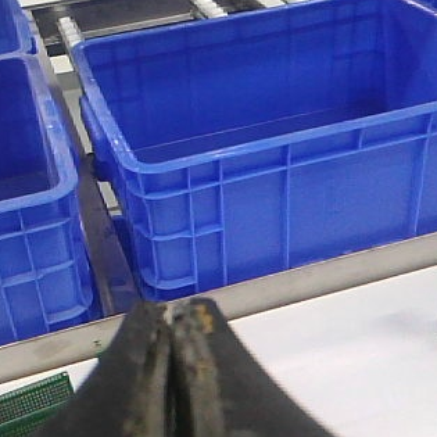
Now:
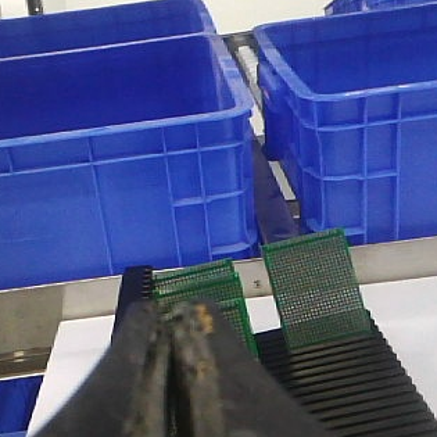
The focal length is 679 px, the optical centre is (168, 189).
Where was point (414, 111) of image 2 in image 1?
[234, 171]
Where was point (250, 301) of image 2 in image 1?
[91, 363]
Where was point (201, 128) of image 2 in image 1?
[25, 212]
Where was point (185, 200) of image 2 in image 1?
[14, 279]
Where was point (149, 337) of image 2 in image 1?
on the gripper
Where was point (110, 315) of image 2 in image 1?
out of view
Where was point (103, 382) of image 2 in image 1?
on the gripper
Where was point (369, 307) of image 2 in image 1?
hidden
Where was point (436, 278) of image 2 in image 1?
[262, 315]
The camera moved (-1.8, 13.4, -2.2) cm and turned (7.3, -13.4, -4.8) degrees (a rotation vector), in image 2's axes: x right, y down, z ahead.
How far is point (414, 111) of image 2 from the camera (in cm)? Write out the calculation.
Match in image 1: (234, 171)
Lens distortion: small
With the camera's turn undone = (234, 171) rotated by (-7.3, 13.4, 4.8) degrees = (400, 272)
Disparity in y = 272 − 111 = 161 px
Pixels from centre = 272 − 189 = 83 px
Depth = (focal length × move down − pixels from centre × move ahead) / disparity = (679 × 13.4 − 83 × (-2.2)) / 161 = (9098.6 − (-182.6)) / 161 = 9281.2 / 161 = 57.6 cm
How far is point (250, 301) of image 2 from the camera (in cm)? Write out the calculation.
Match in image 1: (91, 363)
Lens distortion: small
With the camera's turn undone = (91, 363) rotated by (-7.3, 13.4, 4.8) degrees = (232, 458)
Disparity in y = 458 − 301 = 157 px
Pixels from centre = 458 − 189 = 269 px
Depth = (focal length × move down − pixels from centre × move ahead) / disparity = (679 × 13.4 − 269 × (-2.2)) / 157 = (9098.6 − (-591.8)) / 157 = 9690.4 / 157 = 61.7 cm
